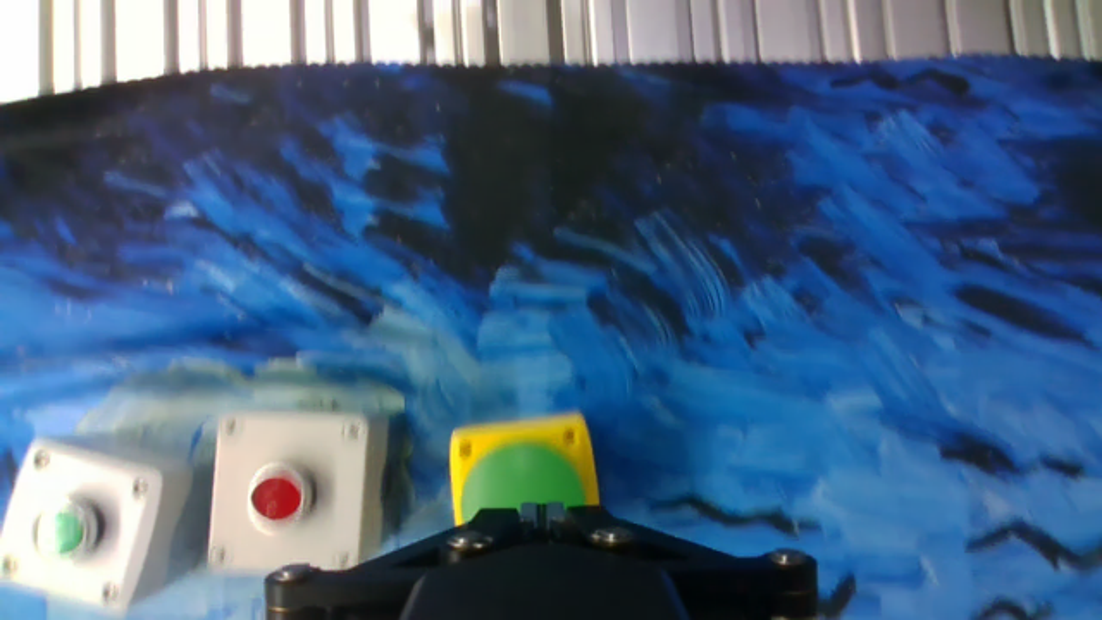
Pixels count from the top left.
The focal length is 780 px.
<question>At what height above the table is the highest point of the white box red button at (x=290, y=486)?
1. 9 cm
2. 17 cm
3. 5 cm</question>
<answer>1</answer>
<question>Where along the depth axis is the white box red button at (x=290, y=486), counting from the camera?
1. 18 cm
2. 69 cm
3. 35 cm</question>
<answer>3</answer>
